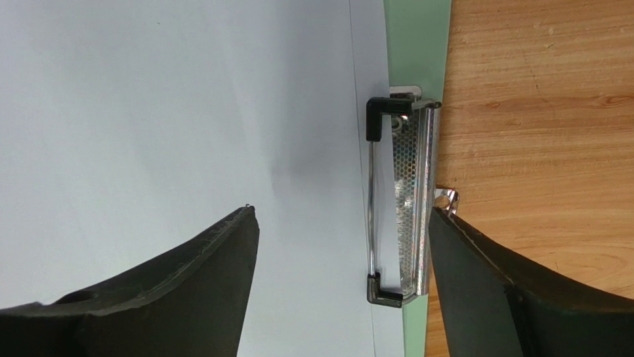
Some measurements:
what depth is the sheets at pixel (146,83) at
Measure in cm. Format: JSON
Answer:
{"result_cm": 16}
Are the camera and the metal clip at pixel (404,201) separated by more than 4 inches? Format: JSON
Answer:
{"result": true}
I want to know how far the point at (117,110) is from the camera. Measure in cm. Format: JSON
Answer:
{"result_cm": 16}
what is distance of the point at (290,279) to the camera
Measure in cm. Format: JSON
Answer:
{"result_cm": 19}
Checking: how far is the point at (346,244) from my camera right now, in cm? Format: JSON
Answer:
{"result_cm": 18}
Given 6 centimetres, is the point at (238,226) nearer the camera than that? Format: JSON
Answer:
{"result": false}
